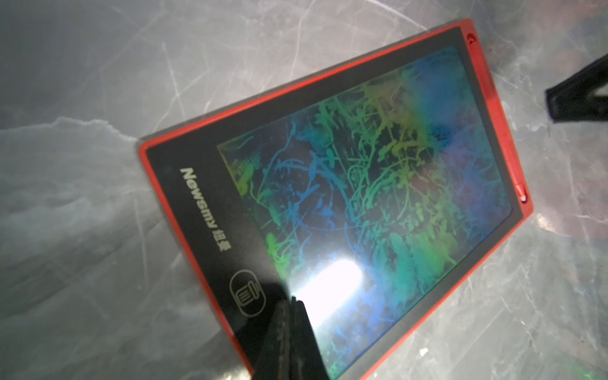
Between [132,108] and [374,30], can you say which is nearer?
[132,108]

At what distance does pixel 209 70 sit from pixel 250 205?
0.059m

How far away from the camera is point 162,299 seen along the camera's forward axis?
0.086 metres

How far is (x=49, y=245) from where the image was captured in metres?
0.076

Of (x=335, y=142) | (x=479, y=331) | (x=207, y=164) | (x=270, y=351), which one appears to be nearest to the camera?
(x=270, y=351)

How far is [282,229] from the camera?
3.89 inches

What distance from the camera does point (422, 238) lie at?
12.7cm

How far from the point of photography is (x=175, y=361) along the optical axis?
3.39 inches

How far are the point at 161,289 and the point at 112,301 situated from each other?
0.017 m

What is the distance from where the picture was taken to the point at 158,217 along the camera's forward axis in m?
0.086

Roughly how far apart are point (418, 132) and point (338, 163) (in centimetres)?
5.9

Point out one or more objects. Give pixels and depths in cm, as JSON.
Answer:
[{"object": "red writing tablet", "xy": [362, 198], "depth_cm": 11.4}]

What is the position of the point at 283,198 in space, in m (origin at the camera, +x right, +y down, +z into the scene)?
(-0.006, 0.004, 0.100)

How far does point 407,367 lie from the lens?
0.122m

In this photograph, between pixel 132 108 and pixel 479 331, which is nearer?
pixel 132 108

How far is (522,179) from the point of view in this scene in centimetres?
16.0

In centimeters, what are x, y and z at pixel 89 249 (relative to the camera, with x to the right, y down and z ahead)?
(-7.7, 2.1, 7.9)

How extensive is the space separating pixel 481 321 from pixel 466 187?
8.5 centimetres
